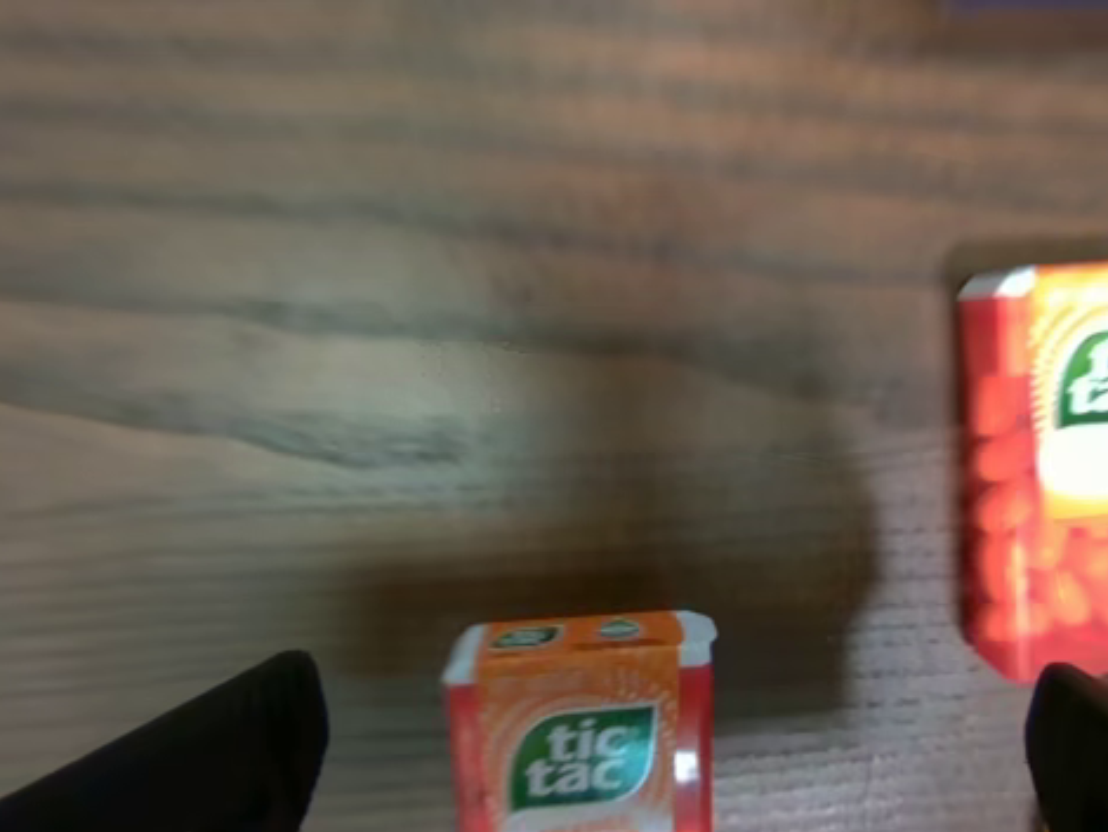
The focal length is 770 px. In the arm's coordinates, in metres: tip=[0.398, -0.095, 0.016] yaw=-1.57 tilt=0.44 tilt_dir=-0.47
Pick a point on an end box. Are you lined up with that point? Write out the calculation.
End box: pixel (578, 736)
Going straight down, the gripper lands at: (650, 672)
Error right in the image ≈ -0.010 m
Error up in the image ≈ -0.009 m
Image right, in the arm's axes = (cos(yaw), sin(yaw)) = (cos(-1.57), sin(-1.57)) = (0.001, -1.000)
Image up, in the arm's axes = (-sin(yaw), cos(yaw)) = (1.000, 0.001)
Move = error right × image right + error up × image up = -0.010 × (0.001, -1.000) + (-0.009) × (1.000, 0.001) = (-0.009, 0.010) m
Goal = tip + move = (0.398, -0.095) + (-0.009, 0.010) = (0.389, -0.085) m
Length of the move = √((-0.009)² + 0.010²) = 0.013 m
Lined up (within 0.02 m)? 0.013 < 0.02, so yes
